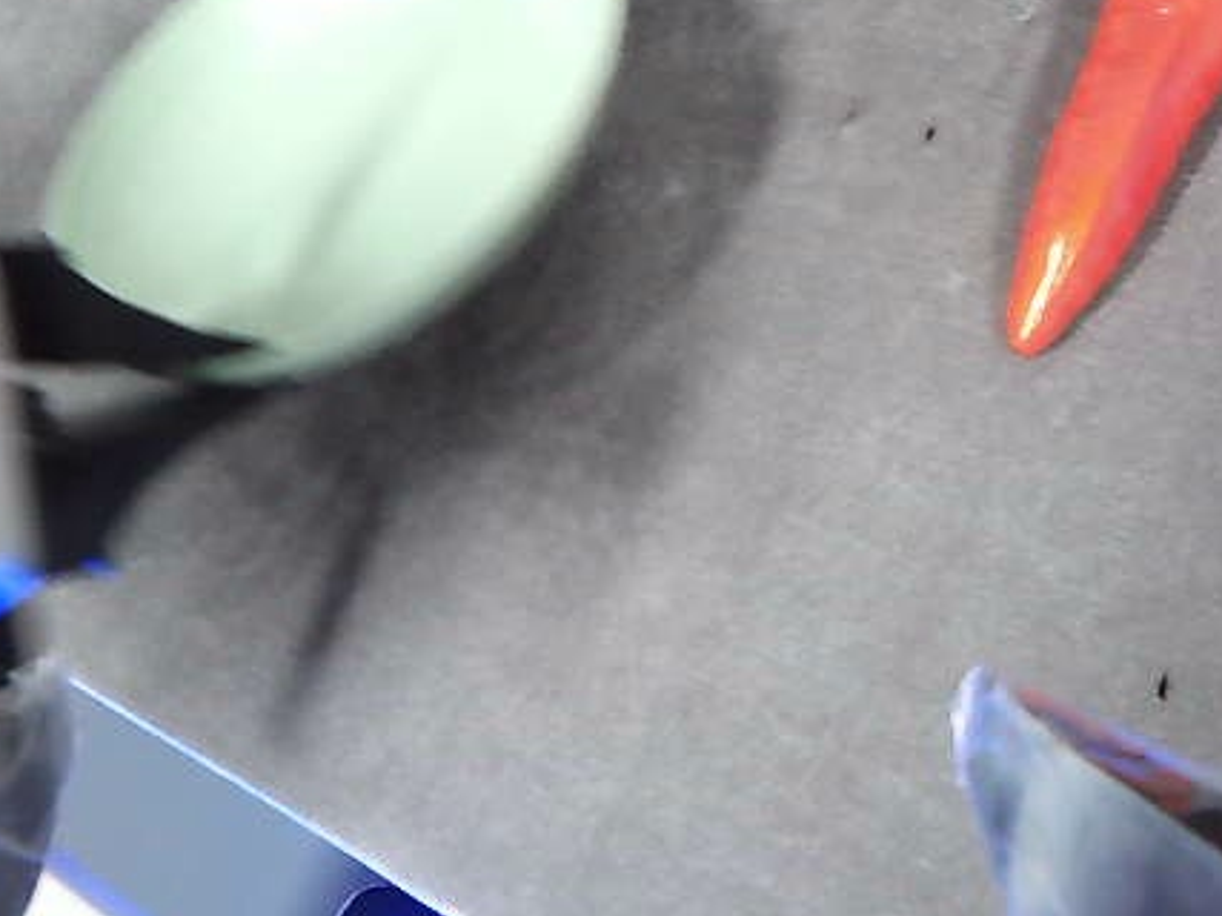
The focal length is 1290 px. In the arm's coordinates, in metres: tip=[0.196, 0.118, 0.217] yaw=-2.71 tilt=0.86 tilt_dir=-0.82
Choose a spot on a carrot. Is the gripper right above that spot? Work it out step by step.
Carrot: at (1149, 75)
Where the gripper would land: (809, 909)
Error right in the image: about 0.104 m
Error up in the image: about 0.188 m
Image right, in the arm's axes = (cos(yaw), sin(yaw)) = (cos(-2.71), sin(-2.71)) = (-0.908, -0.418)
Image up, in the arm's axes = (-sin(yaw), cos(yaw)) = (0.418, -0.908)
Move = error right * image right + error up * image up = 0.104 * (-0.908, -0.418) + 0.188 * (0.418, -0.908) = (-0.016, -0.214) m
Target = tip + move = (0.196, 0.118) + (-0.016, -0.214) = (0.180, -0.096) m
Length of the move = sqrt((-0.016)^2 + (-0.214)^2) = 0.215 m
Lined up (within 0.02 m)? 0.215 >= 0.02, so no
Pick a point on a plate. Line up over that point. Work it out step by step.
Plate: at (347, 104)
Where the gripper would land: (809, 909)
Error right in the image: about -0.125 m
Error up in the image: about 0.250 m
Image right, in the arm's axes = (cos(yaw), sin(yaw)) = (cos(-2.71), sin(-2.71)) = (-0.908, -0.418)
Image up, in the arm's axes = (-sin(yaw), cos(yaw)) = (0.418, -0.908)
Move = error right * image right + error up * image up = -0.125 * (-0.908, -0.418) + 0.250 * (0.418, -0.908) = (0.218, -0.175) m
Target = tip + move = (0.196, 0.118) + (0.218, -0.175) = (0.414, -0.057) m
Length of the move = sqrt(0.218^2 + (-0.175)^2) = 0.280 m
Lined up to begin with (within 0.02 m)? 0.280 >= 0.02, so no
